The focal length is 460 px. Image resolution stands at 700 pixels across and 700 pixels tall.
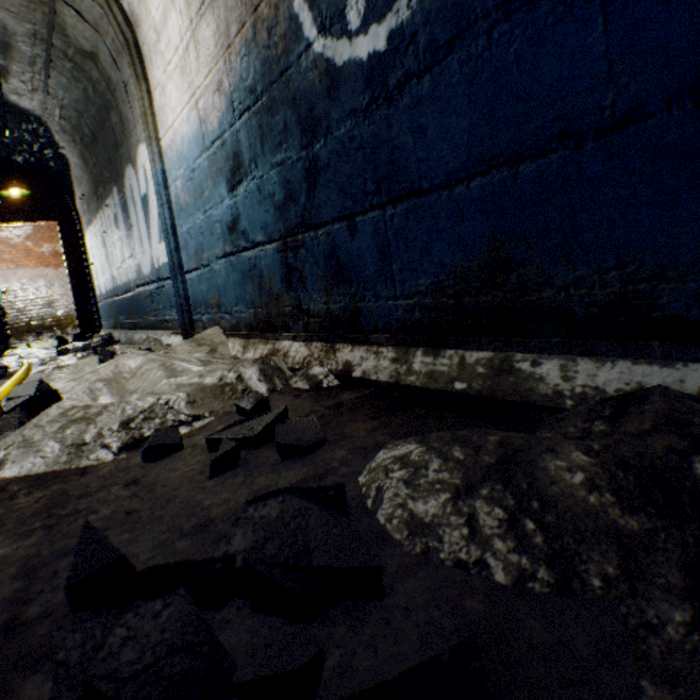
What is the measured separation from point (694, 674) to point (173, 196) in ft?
11.5

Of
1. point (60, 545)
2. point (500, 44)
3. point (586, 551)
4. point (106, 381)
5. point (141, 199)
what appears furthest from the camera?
point (141, 199)

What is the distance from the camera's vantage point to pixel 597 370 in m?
1.07

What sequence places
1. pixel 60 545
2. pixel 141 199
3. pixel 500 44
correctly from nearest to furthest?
pixel 60 545, pixel 500 44, pixel 141 199

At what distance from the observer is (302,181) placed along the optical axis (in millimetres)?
1870

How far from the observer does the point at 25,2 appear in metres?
3.35

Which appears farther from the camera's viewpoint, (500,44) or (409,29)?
(409,29)

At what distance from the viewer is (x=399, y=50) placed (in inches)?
51.8

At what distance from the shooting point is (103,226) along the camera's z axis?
225 inches

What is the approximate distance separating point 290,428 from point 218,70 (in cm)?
202

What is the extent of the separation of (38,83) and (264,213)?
4.37 m

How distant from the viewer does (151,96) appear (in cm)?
315

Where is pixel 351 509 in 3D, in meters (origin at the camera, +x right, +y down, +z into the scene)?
(0.00, 0.27, 0.84)

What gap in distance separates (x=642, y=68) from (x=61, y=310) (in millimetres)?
13540

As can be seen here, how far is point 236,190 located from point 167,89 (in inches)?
47.5

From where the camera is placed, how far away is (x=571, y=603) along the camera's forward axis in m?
0.57

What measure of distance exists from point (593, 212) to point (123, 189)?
4.62 metres

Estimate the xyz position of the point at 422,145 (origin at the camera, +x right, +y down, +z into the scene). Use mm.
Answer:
(210, -606, 1335)

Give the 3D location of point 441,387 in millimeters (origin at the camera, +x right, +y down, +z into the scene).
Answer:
(259, 102, 1383)

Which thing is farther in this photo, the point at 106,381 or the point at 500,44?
the point at 106,381

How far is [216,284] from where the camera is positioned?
2.89m

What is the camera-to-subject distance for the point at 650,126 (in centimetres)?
90

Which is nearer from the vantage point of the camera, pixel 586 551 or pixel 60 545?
pixel 586 551
